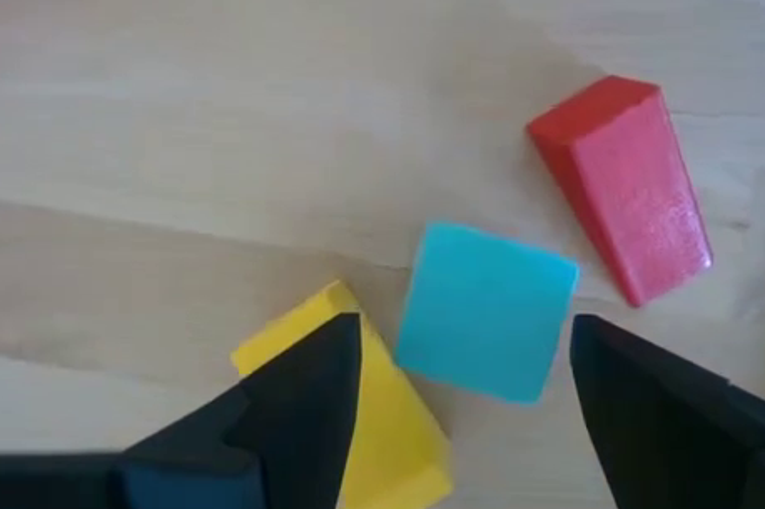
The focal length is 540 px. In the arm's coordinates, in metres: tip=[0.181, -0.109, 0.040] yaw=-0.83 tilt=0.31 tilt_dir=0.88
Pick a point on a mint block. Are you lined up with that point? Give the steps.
Mint block: at (486, 312)
Where the gripper would land: (472, 323)
Error right in the image ~ 0.003 m
Error up in the image ~ 0.002 m
Image right, in the arm's axes = (cos(yaw), sin(yaw)) = (cos(-0.83), sin(-0.83)) = (0.675, -0.738)
Image up, in the arm's axes = (-sin(yaw), cos(yaw)) = (0.738, 0.675)
Move = error right * image right + error up * image up = 0.003 * (0.675, -0.738) + 0.002 * (0.738, 0.675) = (0.004, -0.001) m
Target = tip + move = (0.181, -0.109) + (0.004, -0.001) = (0.185, -0.110) m
Distance to move = sqrt(0.004**2 + (-0.001)**2) = 0.004 m
Lined up (within 0.02 m)? 0.004 < 0.02, so yes
